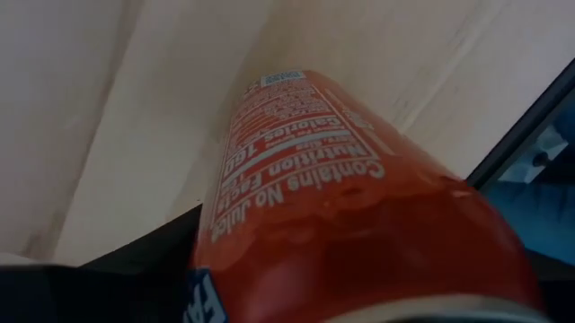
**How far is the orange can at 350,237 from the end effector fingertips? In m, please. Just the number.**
0.064

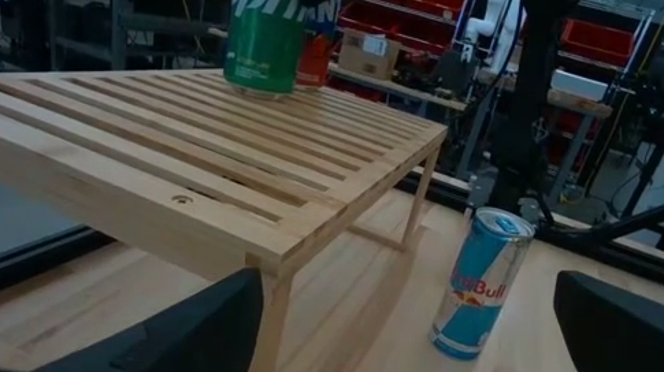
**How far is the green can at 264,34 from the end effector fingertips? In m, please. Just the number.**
0.340

